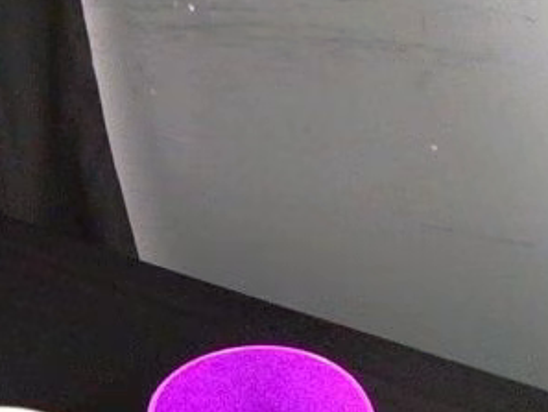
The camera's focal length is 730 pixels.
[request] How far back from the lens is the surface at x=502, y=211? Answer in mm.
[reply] 754
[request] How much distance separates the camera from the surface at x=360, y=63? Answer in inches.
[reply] 31.0
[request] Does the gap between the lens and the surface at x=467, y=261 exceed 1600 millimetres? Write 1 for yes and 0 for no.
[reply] 0
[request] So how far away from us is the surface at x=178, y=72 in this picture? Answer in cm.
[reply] 94.5
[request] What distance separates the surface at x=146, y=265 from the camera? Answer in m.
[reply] 0.639
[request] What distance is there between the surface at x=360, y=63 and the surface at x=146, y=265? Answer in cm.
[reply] 32.5
